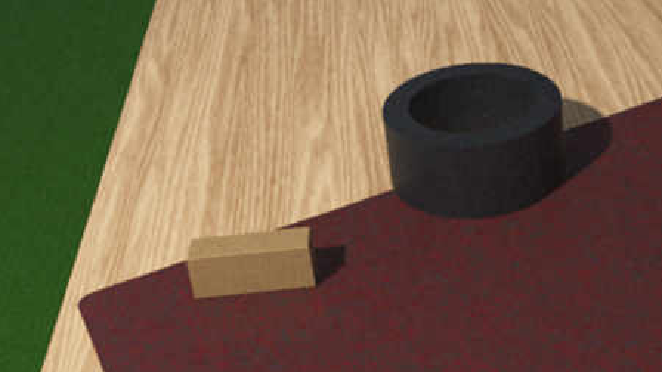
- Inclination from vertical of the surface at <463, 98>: 0°
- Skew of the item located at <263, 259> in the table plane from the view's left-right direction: 2°
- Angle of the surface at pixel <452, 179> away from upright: 0°
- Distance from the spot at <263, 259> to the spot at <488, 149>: 13.8 cm
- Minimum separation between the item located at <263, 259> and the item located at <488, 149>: 7.4 cm
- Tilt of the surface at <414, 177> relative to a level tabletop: 90°
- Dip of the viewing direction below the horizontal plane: 31°
